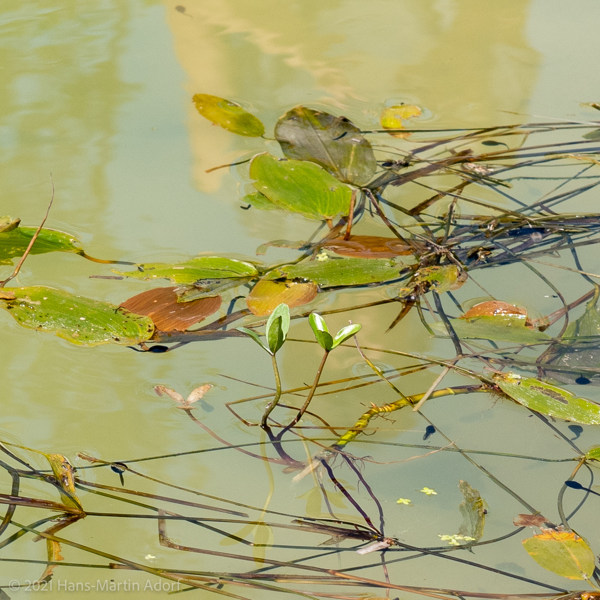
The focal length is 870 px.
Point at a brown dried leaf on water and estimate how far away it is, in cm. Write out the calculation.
Location: (171, 308)
Opposite edges: (119, 305), (215, 312)
Span in pixels = sqrt((215 - 119)^2 + (312 - 305)^2) = 96 px
Actual span ≈ 5.7 cm
Depth = focal length * actual span / span in pixels = 870 * 5.7 / 96 = 51.7 cm
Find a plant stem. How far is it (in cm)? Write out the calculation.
Location: (276, 394)
Opposite edges: (265, 429), (274, 354)
Span in pixels = sqrt((274 - 265)^2 + (429 - 354)^2) = 76 px
Actual span ≈ 3.9 cm
Depth = focal length * actual span / span in pixels = 870 * 3.9 / 76 = 44.6 cm
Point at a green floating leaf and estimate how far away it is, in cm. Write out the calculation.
Location: (193, 269)
Opposite edges: (113, 271), (255, 267)
Span in pixels = sqrt((255 - 113)^2 + (271 - 267)^2) = 142 px
Actual span ≈ 8.7 cm
Depth = focal length * actual span / span in pixels = 870 * 8.7 / 142 = 53.3 cm
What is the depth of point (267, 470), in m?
0.45
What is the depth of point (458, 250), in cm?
57.0
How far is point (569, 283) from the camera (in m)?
0.54
